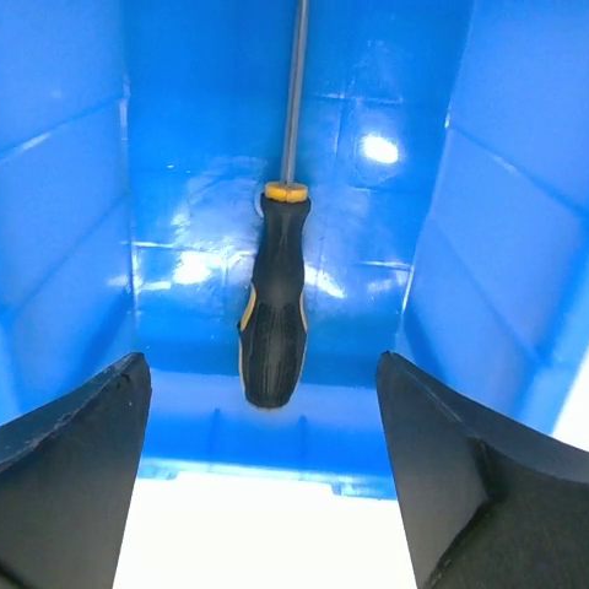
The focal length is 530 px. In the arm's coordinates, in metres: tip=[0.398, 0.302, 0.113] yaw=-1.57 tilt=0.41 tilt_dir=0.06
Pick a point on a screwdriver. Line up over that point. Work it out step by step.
Screwdriver: pixel (274, 324)
Where the gripper would land: (271, 263)
Offset right in the image: about 0.002 m
Offset up in the image: about -0.025 m
Image right, in the arm's axes = (cos(yaw), sin(yaw)) = (cos(-1.57), sin(-1.57)) = (0.001, -1.000)
Image up, in the arm's axes = (-sin(yaw), cos(yaw)) = (1.000, 0.001)
Move = offset right * image right + offset up * image up = 0.002 * (0.001, -1.000) + (-0.025) * (1.000, 0.001) = (-0.025, -0.002) m
Target = tip + move = (0.398, 0.302) + (-0.025, -0.002) = (0.373, 0.300) m
Distance to move = sqrt((-0.025)^2 + (-0.002)^2) = 0.025 m
Lined up before the move (within 0.02 m)? 0.025 >= 0.02, so no
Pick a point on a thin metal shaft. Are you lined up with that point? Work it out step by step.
Thin metal shaft: pixel (288, 165)
Where the gripper would land: (271, 263)
Offset right in the image: about 0.007 m
Offset up in the image: about 0.036 m
Image right, in the arm's axes = (cos(yaw), sin(yaw)) = (cos(-1.57), sin(-1.57)) = (0.001, -1.000)
Image up, in the arm's axes = (-sin(yaw), cos(yaw)) = (1.000, 0.001)
Move = offset right * image right + offset up * image up = 0.007 * (0.001, -1.000) + 0.036 * (1.000, 0.001) = (0.036, -0.007) m
Target = tip + move = (0.398, 0.302) + (0.036, -0.007) = (0.434, 0.295) m
Distance to move = sqrt(0.036^2 + (-0.007)^2) = 0.037 m
Lined up (within 0.02 m)? 0.037 >= 0.02, so no
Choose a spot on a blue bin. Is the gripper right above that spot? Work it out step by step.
Blue bin: pixel (495, 109)
Where the gripper would land: (271, 263)
Offset right in the image: about 0.072 m
Offset up in the image: about 0.062 m
Image right, in the arm's axes = (cos(yaw), sin(yaw)) = (cos(-1.57), sin(-1.57)) = (0.001, -1.000)
Image up, in the arm's axes = (-sin(yaw), cos(yaw)) = (1.000, 0.001)
Move = offset right * image right + offset up * image up = 0.072 * (0.001, -1.000) + 0.062 * (1.000, 0.001) = (0.062, -0.072) m
Target = tip + move = (0.398, 0.302) + (0.062, -0.072) = (0.460, 0.230) m
Distance to move = sqrt(0.062^2 + (-0.072)^2) = 0.095 m
Lined up (within 0.02 m)? 0.095 >= 0.02, so no
